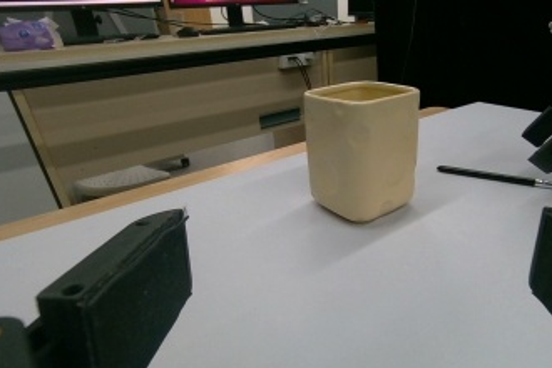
Prompt: For an observer opposite the camera and looking at it, does the cup located at x=363, y=151 appear to the right of the brush located at x=514, y=178? Answer in JSON.
Response: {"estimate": "yes"}

Prompt: If a reach ended at the brush located at x=514, y=178 instead of the cup located at x=363, y=151, which way must the arm go to fix it, left or right? Answer in JSON.
Response: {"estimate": "left"}

